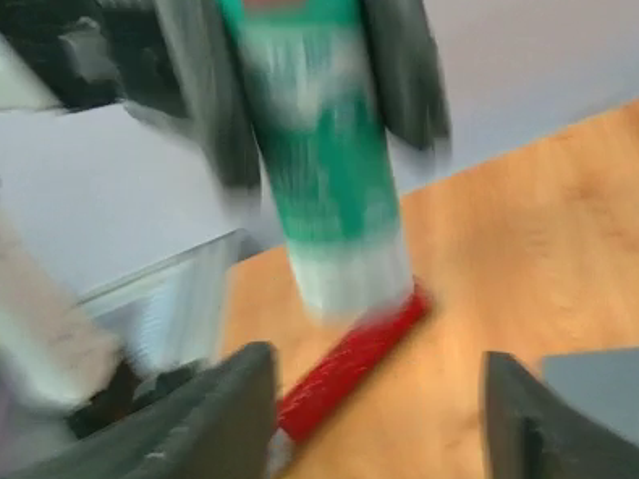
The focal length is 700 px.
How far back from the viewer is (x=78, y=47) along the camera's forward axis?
26.8cm

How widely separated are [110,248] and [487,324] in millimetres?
558

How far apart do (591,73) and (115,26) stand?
709 millimetres

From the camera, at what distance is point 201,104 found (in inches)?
3.52

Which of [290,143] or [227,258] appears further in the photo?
[227,258]

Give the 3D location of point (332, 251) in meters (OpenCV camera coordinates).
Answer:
(0.002, 0.002, 0.106)

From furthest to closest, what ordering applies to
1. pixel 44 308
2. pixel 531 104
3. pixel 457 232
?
pixel 531 104 → pixel 457 232 → pixel 44 308

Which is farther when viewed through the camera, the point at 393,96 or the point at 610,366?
the point at 610,366

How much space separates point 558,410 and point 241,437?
5.2 centimetres

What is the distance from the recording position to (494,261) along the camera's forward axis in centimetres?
66.2

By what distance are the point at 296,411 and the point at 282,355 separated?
0.12 meters

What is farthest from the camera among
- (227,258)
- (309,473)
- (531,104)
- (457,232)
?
(227,258)

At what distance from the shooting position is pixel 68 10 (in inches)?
10.16

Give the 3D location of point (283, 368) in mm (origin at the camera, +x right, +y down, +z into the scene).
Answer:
(-34, 132, 714)

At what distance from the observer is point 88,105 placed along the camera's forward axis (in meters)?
0.30

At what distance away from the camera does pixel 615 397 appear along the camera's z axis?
49.8 cm

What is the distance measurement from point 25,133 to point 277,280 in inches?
13.24

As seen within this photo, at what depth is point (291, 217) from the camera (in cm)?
10.6

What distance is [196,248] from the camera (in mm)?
960

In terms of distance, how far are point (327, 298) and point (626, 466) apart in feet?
0.17

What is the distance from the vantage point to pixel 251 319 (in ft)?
2.61

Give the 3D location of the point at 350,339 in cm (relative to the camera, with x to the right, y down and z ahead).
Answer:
(3.0, 9.2, 64.0)

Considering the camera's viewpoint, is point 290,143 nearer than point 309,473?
Yes
